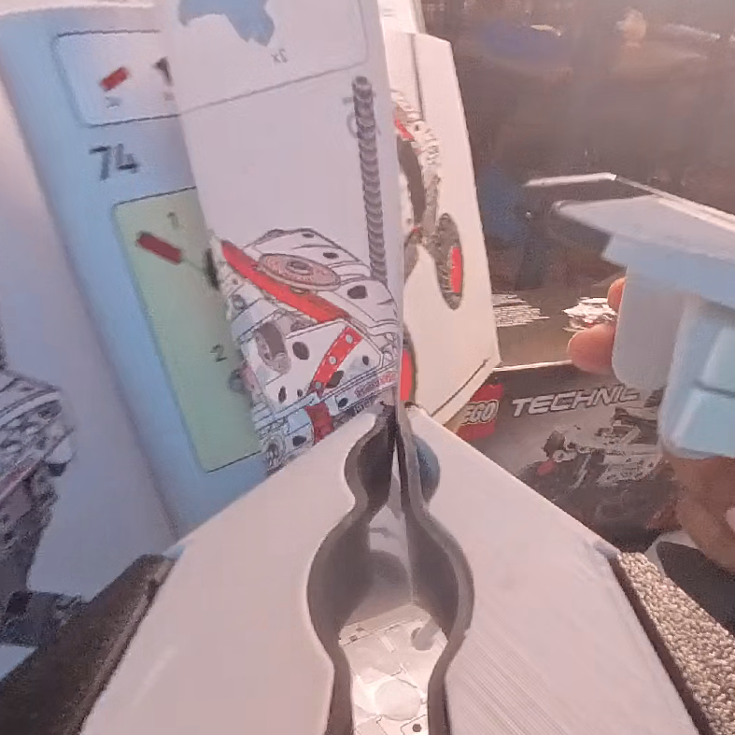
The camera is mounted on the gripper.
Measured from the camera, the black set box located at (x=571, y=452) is 41.7 cm away.
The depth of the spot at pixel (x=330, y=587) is 9.3 cm.
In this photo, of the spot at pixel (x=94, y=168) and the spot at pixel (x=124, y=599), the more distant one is the spot at pixel (x=94, y=168).
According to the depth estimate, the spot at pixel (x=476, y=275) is 29.3 cm from the camera.
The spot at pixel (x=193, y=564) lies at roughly 9.4 cm from the camera.
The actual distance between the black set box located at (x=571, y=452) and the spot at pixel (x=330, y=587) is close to 34.6 cm.
